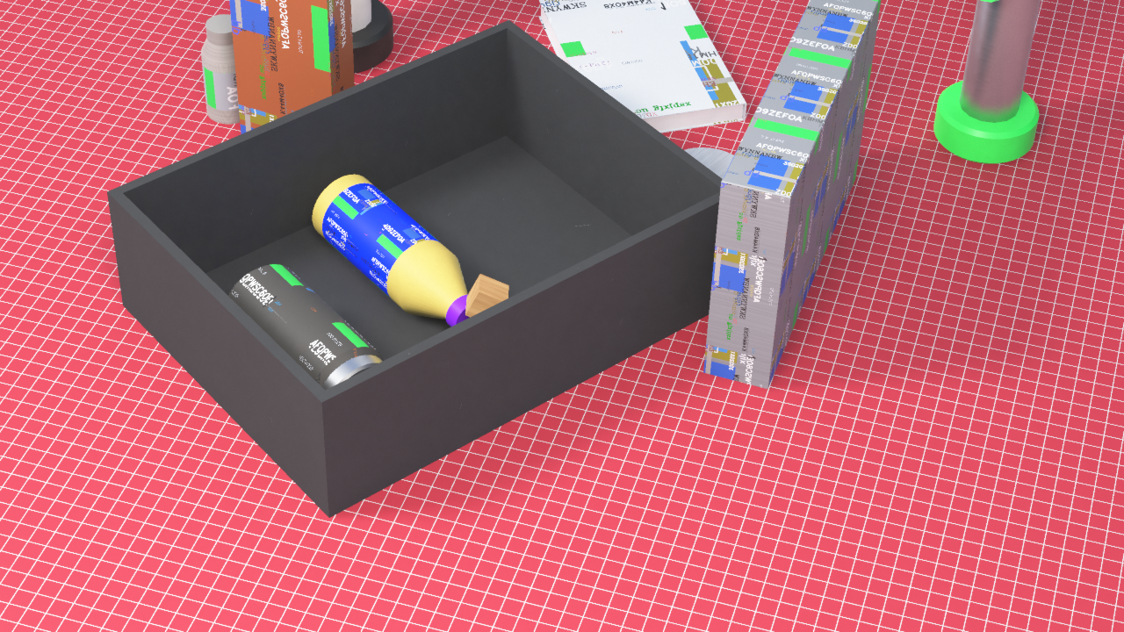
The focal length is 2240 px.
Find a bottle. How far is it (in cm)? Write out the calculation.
Pixel: (219, 71)
Opposite edges: (214, 15), (223, 123)
Size in pixels = sqrt((223 - 214)**2 + (123 - 15)**2) = 108 px
Actual size ~ 10.1 cm
Distance = focal length * actual size / size in pixels = 2240 * 10.1 / 108 = 209.5 cm
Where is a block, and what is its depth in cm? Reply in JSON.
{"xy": [485, 295], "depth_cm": 175.7}
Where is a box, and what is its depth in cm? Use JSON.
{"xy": [788, 189], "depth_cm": 166.7}
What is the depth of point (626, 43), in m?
2.110
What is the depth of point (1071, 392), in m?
1.797
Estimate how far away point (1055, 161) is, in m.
2.024
